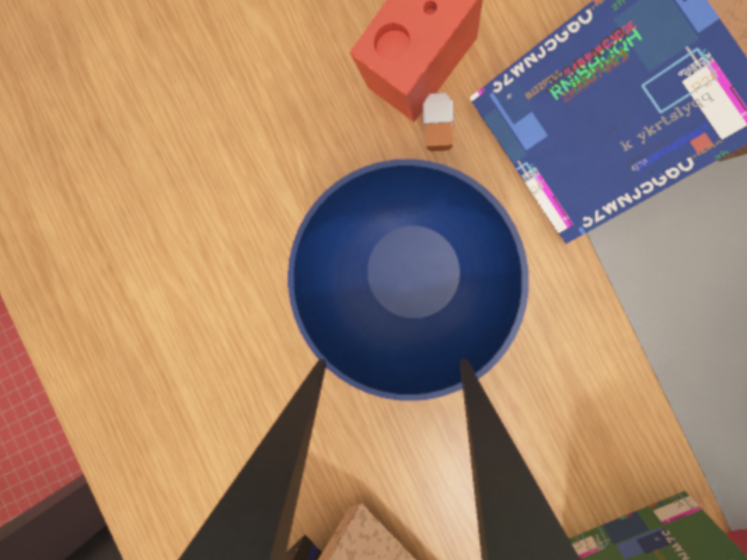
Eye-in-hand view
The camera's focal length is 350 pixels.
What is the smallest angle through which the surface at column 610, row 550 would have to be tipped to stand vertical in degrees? 0 degrees.
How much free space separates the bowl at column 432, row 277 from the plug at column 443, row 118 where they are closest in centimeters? 2.5 cm.
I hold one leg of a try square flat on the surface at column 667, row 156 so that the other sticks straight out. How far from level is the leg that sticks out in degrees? 76 degrees.
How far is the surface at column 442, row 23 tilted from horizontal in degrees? 0 degrees.
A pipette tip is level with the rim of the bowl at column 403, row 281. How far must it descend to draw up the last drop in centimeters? 4.7 cm.
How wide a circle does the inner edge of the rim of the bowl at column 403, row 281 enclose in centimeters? 11.5 cm.
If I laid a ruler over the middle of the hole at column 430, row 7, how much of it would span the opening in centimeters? 0.7 cm.
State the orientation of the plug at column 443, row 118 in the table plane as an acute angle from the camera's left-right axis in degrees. 88 degrees.
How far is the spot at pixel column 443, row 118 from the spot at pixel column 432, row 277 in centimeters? 9.6 cm.
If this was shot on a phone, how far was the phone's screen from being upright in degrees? 76 degrees.
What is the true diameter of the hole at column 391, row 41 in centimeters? 1.9 cm.
